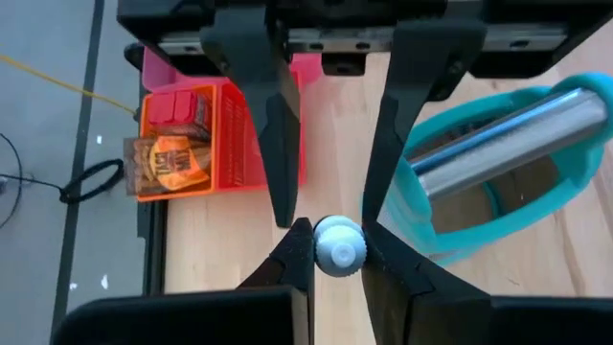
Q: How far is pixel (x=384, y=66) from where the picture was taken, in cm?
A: 42.7 cm
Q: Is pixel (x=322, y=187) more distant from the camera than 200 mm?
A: yes
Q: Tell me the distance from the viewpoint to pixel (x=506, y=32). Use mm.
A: 114 mm
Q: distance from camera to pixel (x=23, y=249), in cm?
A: 151.2 cm
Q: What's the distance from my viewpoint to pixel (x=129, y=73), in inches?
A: 64.4 in
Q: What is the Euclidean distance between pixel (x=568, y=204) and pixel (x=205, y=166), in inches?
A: 17.0 in
